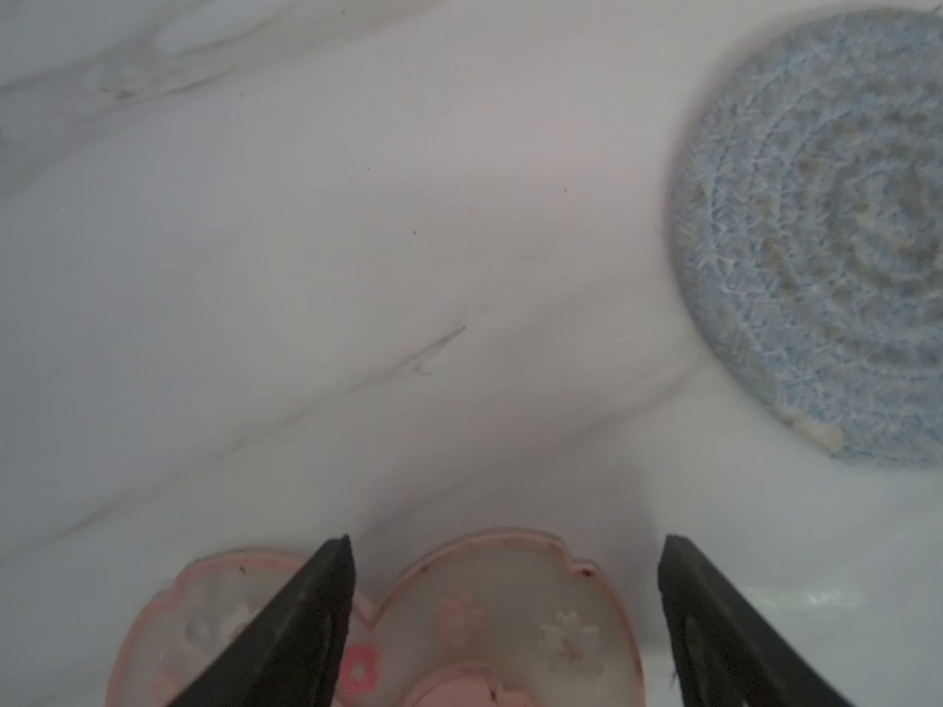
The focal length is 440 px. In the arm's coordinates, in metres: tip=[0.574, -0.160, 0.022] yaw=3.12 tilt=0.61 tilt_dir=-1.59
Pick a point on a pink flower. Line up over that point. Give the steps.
Pink flower: at (499, 612)
Where the gripper would land: (509, 553)
Gap right in the picture ≈ -0.003 m
Gap up in the picture ≈ -0.012 m
Picture right, in the arm's axes = (cos(yaw), sin(yaw)) = (cos(3.12), sin(3.12)) = (-1.000, 0.022)
Picture up, in the arm's axes = (-sin(yaw), cos(yaw)) = (-0.022, -1.000)
Move = gap right · picture right + gap up · picture up = -0.003 · (-1.000, 0.022) + (-0.012) · (-0.022, -1.000) = (0.003, 0.012) m
New position = tip + move = (0.574, -0.160) + (0.003, 0.012) = (0.577, -0.148) m
Length of the move = √(0.003² + 0.012²) = 0.012 m
Lined up already (within 0.02 m)? 0.012 < 0.02, so yes
